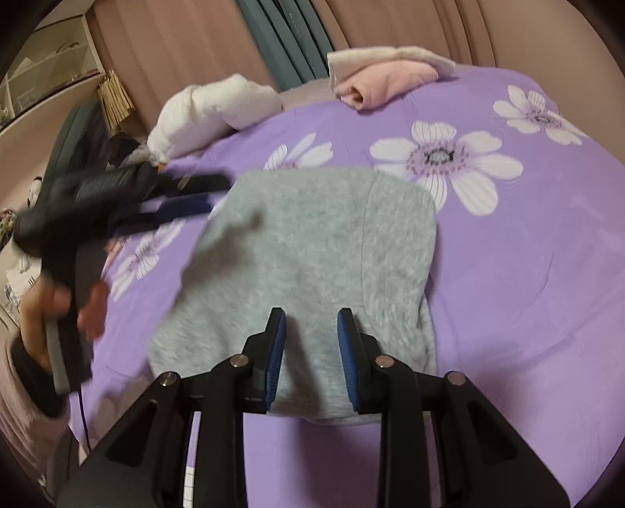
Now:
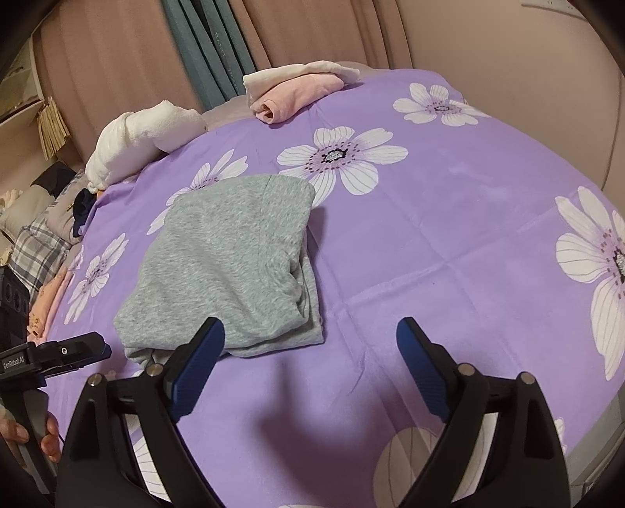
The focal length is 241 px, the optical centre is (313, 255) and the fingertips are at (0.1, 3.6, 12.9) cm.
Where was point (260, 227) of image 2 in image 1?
[364, 241]
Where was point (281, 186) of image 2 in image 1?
[393, 189]
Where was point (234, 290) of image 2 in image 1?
[318, 323]
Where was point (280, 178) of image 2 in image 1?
[392, 179]
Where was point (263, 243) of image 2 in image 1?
[369, 265]
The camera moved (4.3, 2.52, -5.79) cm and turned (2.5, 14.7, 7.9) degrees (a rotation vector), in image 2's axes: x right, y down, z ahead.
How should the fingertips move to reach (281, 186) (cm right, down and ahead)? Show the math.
Match in image 1: (393, 189)
Lens distortion: too large to triangulate
Estimated depth ~ 24.7 cm
Right of the camera ~ -3.4 cm
Down from the camera ~ -7.3 cm
From the fingertips = (right, down, depth) - fingertips = (-3.4, -7.3, 24.7) - (0.1, 3.6, 12.9) = (-3.5, -10.9, 11.8) cm
Between the fingers? no
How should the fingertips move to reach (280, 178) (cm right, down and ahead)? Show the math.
Match in image 1: (392, 179)
Lens distortion: too large to triangulate
Estimated depth ~ 25.3 cm
Right of the camera ~ -3.6 cm
Down from the camera ~ -8.4 cm
From the fingertips = (right, down, depth) - fingertips = (-3.6, -8.4, 25.3) - (0.1, 3.6, 12.9) = (-3.7, -12.0, 12.4) cm
Between the fingers? no
